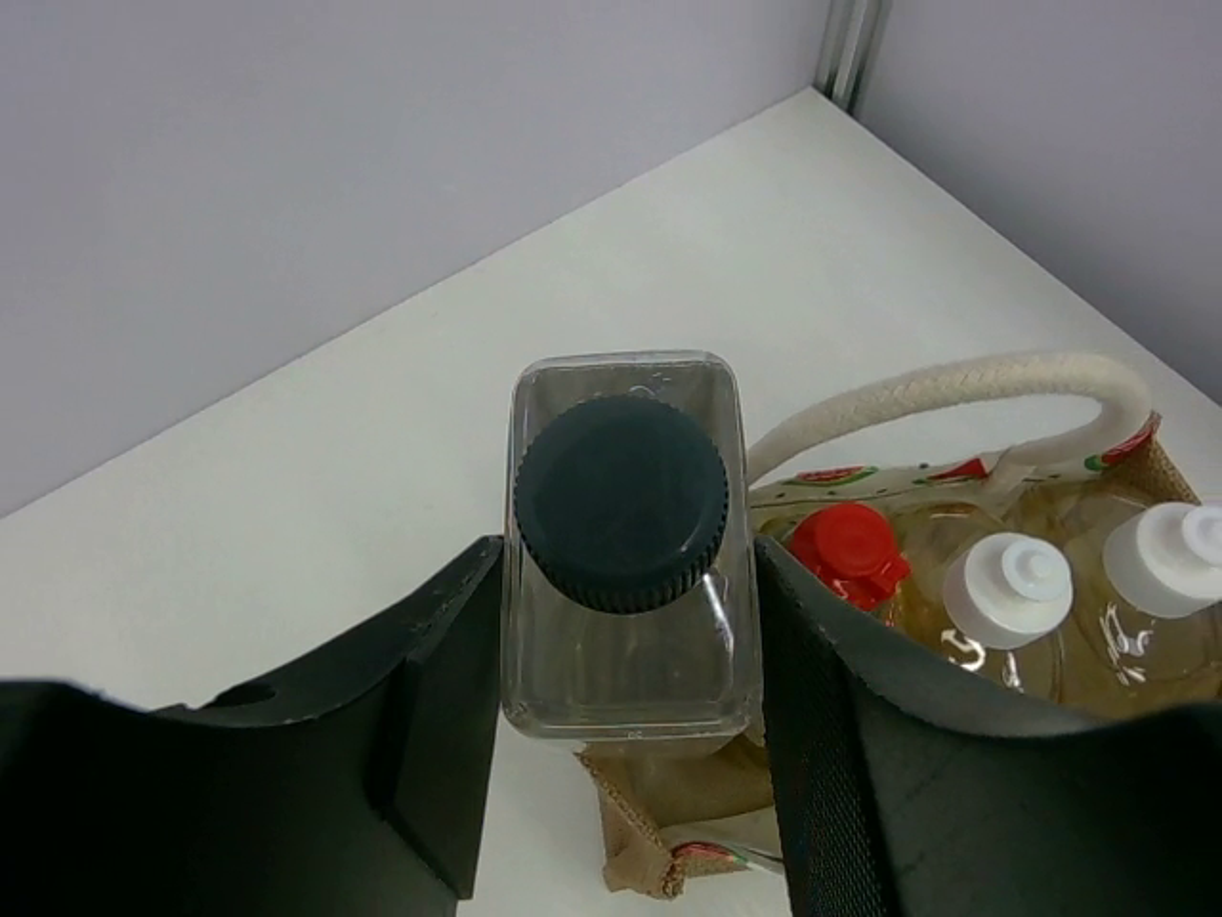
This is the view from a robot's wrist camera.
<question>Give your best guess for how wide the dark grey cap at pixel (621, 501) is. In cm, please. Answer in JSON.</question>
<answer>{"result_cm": 3.4}</answer>
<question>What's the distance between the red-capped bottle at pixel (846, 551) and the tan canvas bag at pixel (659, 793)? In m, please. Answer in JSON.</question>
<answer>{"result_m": 0.198}</answer>
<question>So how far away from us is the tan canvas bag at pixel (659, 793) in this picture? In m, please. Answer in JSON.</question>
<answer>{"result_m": 0.352}</answer>
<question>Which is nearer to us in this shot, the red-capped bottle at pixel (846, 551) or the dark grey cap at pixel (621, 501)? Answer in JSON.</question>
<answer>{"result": "dark grey cap"}</answer>
